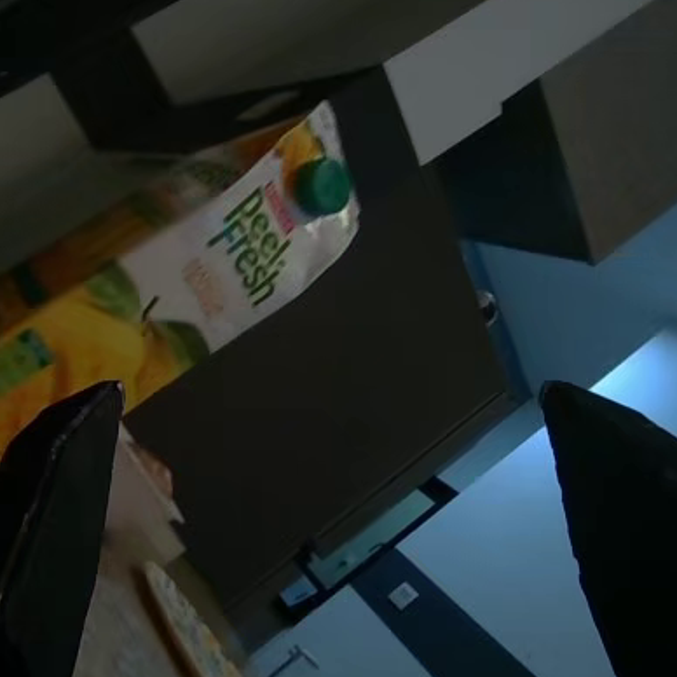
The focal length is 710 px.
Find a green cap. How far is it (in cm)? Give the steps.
Location: (323, 187)
Edges: (317, 159), (328, 214)
Span in the image = sqrt((328 - 317)^2 + (214 - 159)^2) = 56 px
Real span ≈ 2.8 cm
Depth = focal length * real span / span in the image = 710 * 2.8 / 56 = 35.5 cm
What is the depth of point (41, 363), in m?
0.300
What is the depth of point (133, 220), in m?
0.335
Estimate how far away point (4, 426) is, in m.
0.296
